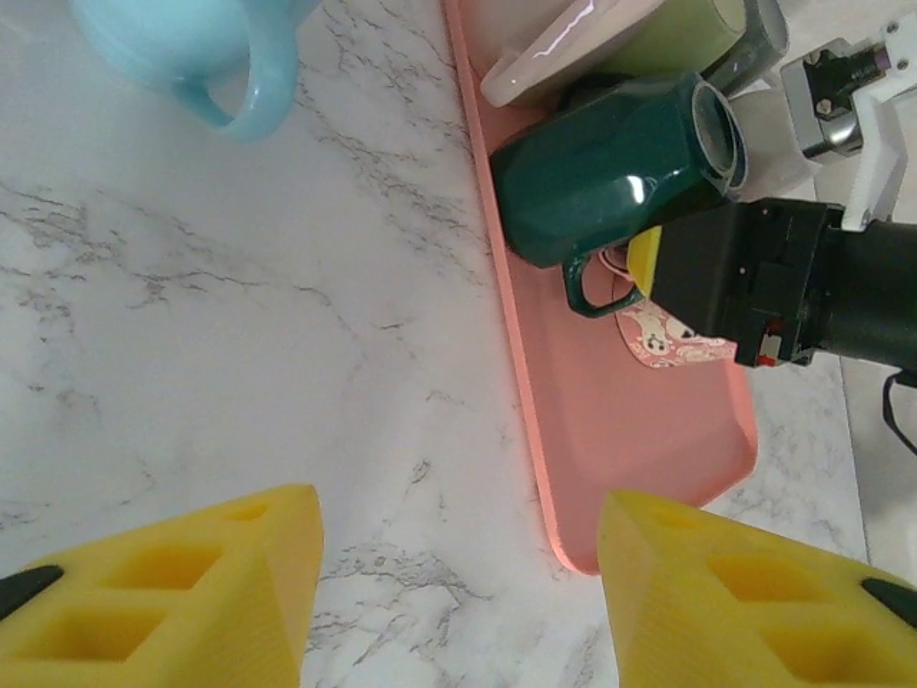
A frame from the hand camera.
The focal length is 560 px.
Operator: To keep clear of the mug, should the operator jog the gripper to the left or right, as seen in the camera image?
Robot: left
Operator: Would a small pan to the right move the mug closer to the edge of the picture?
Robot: no
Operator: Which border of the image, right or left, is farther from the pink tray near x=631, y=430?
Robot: left
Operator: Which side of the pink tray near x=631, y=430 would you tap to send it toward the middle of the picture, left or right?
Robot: right
